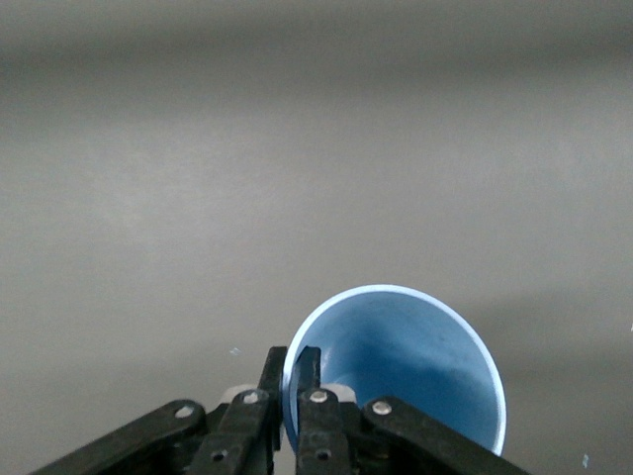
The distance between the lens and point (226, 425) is 10.5 cm.
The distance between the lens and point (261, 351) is 43.4 cm.
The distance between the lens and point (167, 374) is 43.6 cm.
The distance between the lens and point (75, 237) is 43.9 cm.
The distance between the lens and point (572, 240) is 42.7 cm.
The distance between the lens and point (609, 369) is 42.6 cm.
